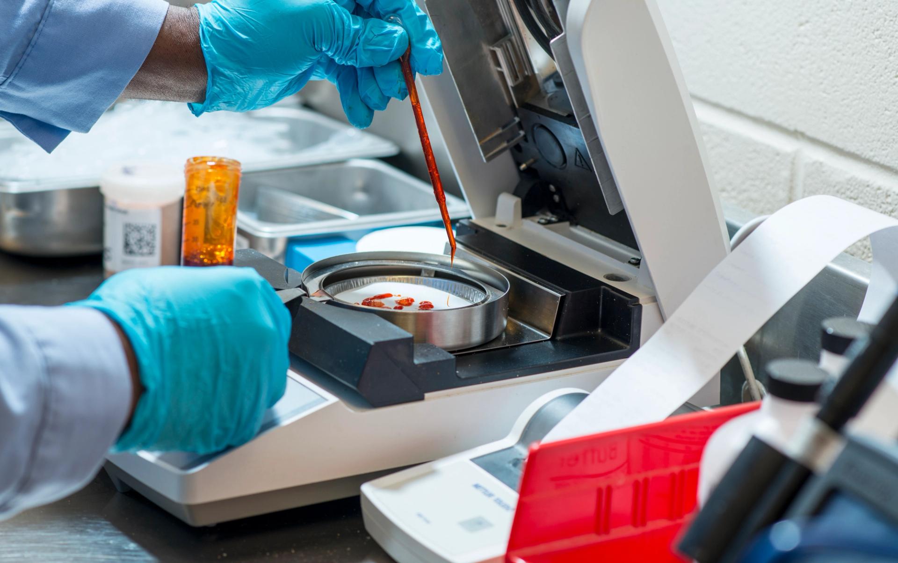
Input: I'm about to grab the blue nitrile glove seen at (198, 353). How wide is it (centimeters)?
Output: Roughly 8 cm.
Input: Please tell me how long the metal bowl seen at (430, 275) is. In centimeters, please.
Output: Around 11 cm long.
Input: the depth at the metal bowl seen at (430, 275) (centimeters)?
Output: Somewhere near 80 cm.
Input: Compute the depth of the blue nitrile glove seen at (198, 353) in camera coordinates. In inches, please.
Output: About 24 in from the camera.
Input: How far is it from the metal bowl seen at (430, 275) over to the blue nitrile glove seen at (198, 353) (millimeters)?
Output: roughly 213 mm
